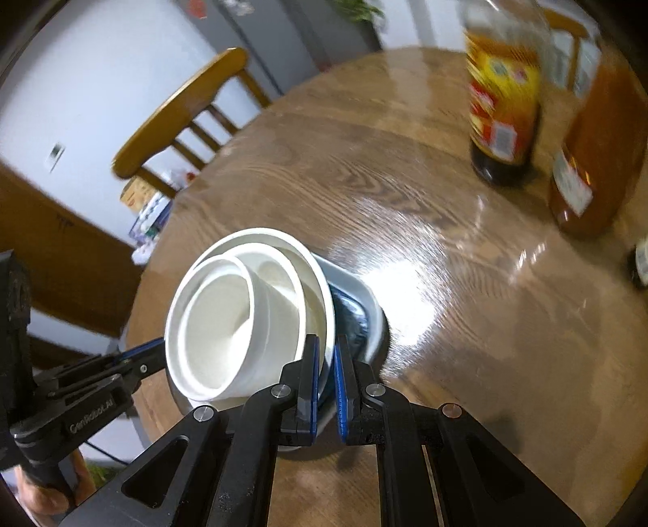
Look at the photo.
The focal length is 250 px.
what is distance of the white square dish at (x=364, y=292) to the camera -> 16.7 cm
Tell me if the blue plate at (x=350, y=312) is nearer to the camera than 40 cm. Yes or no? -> yes
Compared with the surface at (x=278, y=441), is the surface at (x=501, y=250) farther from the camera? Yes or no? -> yes
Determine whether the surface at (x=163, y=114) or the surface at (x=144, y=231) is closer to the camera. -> the surface at (x=163, y=114)
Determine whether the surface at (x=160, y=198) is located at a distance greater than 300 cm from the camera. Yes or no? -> no
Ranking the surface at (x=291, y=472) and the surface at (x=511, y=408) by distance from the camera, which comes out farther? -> the surface at (x=291, y=472)
